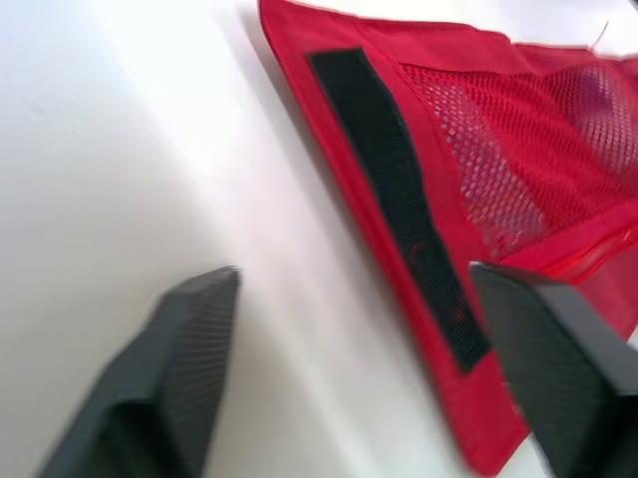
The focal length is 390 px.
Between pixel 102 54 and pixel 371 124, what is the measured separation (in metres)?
0.082

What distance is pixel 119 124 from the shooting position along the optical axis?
0.101 m

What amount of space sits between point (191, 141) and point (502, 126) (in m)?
0.140

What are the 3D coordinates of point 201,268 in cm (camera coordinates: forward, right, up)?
(9.8, -3.0, -0.7)

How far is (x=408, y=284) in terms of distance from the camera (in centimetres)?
12.2

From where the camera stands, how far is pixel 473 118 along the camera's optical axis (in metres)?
0.167

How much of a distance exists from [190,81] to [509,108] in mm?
149

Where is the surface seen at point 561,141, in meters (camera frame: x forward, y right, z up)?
(0.198, 0.123, 0.051)

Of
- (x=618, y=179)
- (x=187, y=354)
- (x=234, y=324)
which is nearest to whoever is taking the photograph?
(x=187, y=354)

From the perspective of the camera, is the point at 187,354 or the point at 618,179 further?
the point at 618,179

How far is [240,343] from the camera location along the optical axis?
0.097 m

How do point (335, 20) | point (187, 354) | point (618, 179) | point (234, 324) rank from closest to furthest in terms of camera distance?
point (187, 354) < point (234, 324) < point (335, 20) < point (618, 179)

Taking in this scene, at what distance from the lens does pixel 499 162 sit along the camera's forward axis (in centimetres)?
16.5

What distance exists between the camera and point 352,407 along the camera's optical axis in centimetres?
10.7

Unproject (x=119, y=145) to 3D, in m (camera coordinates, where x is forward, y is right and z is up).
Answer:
(0.099, -0.052, 0.025)

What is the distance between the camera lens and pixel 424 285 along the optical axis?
0.407 feet

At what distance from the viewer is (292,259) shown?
0.113m

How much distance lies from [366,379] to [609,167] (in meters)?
0.192

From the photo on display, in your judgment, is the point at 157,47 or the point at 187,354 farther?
the point at 157,47

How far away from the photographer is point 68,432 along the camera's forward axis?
60 mm

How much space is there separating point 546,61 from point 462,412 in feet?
0.687

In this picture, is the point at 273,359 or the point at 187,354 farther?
the point at 273,359

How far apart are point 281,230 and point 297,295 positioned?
1.9 cm
